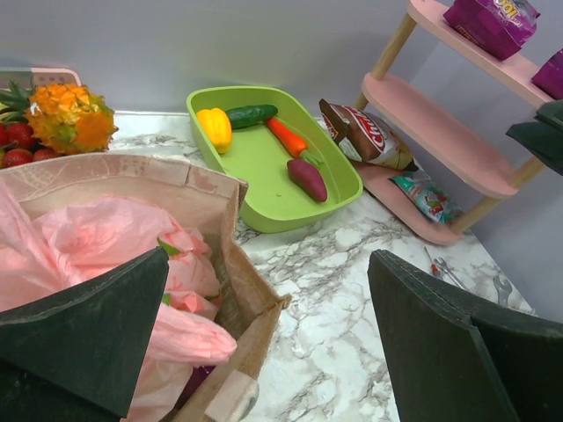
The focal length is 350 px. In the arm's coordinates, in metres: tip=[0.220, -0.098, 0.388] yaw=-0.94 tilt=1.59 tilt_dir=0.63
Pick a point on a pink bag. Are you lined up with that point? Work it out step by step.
Pink bag: at (49, 254)
Going straight down, the gripper lands at: (220, 341)
Error right in the image ≈ -0.109 m
Error up in the image ≈ 0.029 m
Image right, in the arm's axes = (cos(yaw), sin(yaw)) = (cos(-0.94), sin(-0.94)) = (0.590, -0.808)
Image up, in the arm's axes = (-sin(yaw), cos(yaw)) = (0.808, 0.590)
Move = error right · image right + error up · image up = -0.109 · (0.590, -0.808) + 0.029 · (0.808, 0.590) = (-0.041, 0.105) m
New position = tip + move = (0.220, -0.098) + (-0.041, 0.105) = (0.179, 0.007) m
Length of the move = √((-0.041)² + 0.105²) = 0.113 m
Lined up (within 0.02 m)? 0.113 ≥ 0.02, so no
